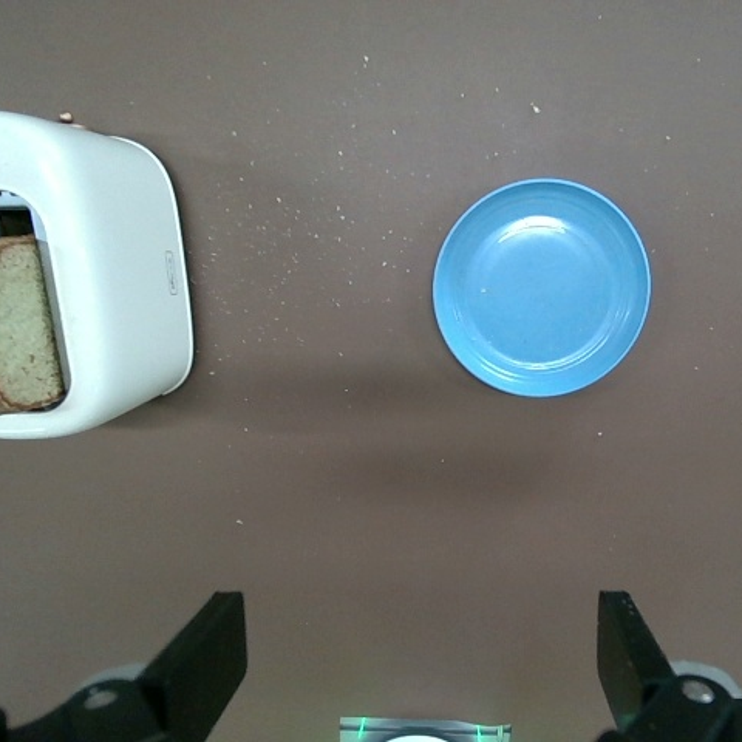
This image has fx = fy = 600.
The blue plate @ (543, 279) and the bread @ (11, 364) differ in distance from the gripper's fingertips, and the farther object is the blue plate.
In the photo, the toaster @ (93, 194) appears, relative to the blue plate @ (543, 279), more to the left.
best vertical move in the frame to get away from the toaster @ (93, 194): down
